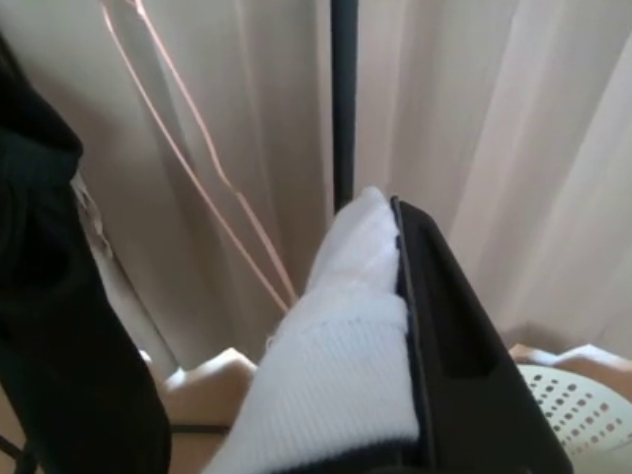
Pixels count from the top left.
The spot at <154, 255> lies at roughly 1.06 m from the camera.
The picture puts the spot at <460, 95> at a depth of 0.74 m.
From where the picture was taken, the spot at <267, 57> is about 0.70 m away.
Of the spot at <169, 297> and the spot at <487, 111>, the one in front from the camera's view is the spot at <487, 111>.
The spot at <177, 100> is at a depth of 0.74 m.
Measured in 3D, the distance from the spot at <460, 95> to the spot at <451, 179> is 0.17 m.
